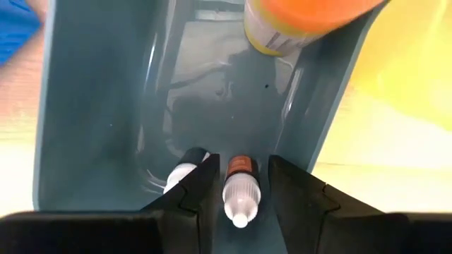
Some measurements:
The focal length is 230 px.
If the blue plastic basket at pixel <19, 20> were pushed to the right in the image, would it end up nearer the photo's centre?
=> Yes
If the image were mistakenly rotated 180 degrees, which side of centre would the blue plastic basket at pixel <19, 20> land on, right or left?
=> Right
